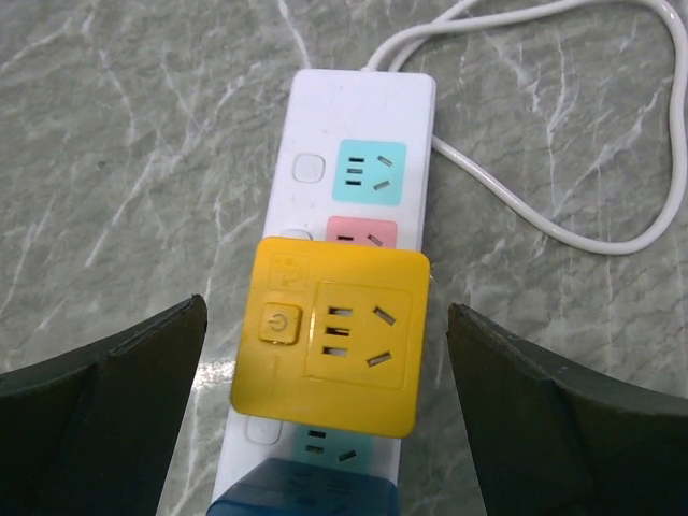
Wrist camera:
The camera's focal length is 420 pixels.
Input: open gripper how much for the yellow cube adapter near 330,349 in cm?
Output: 5.7 centimeters
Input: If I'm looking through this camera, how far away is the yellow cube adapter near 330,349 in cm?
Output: 13.5 centimeters
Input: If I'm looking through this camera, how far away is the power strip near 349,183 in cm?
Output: 21.0 centimeters
